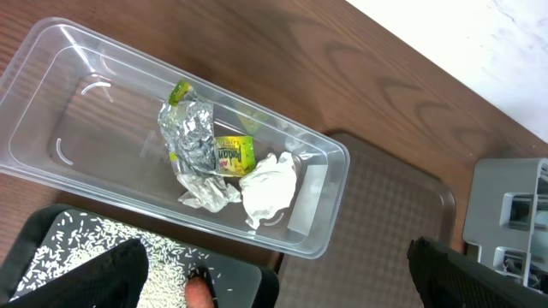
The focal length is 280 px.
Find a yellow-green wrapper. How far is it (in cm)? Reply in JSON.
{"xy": [235, 156], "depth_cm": 35.4}
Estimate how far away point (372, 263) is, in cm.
43.7
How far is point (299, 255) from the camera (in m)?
0.291
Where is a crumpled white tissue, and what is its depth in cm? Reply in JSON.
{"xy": [270, 190], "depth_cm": 35.2}
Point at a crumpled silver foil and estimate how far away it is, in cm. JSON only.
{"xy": [190, 137], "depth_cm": 28.0}
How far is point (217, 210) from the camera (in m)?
0.338
